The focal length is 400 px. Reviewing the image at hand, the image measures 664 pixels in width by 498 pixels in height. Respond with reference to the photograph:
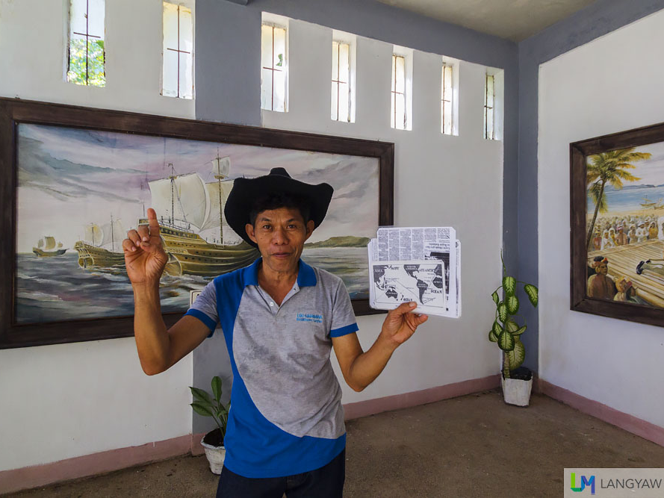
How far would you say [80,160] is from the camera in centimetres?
258

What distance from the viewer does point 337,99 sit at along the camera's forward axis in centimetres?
347

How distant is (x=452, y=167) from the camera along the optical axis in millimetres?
3906

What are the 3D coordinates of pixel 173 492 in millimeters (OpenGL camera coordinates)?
(-990, -1525, -2505)

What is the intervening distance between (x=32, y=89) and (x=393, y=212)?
8.91 ft

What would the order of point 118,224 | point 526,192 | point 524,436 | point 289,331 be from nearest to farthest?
point 289,331, point 118,224, point 524,436, point 526,192

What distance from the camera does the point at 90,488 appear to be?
8.34 feet

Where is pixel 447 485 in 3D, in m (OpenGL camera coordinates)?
(0.76, -1.54, -2.57)

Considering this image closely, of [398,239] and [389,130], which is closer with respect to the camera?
[398,239]

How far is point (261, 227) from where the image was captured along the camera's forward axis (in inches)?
54.1

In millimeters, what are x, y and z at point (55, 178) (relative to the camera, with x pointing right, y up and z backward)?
(-1739, 447, -2534)

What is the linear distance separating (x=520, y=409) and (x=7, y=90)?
4613 mm

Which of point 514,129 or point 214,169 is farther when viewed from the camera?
point 514,129

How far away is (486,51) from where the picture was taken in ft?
13.3

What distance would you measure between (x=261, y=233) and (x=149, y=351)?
50 cm

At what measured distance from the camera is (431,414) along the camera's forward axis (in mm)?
3561

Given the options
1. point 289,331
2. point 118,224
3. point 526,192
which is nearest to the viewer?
point 289,331

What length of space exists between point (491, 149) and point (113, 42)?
3444mm

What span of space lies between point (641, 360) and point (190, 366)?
11.6ft

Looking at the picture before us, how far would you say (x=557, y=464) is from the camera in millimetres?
2767

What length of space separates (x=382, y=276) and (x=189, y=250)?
1.89 meters

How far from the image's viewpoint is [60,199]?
8.34 ft

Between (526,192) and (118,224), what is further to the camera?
(526,192)
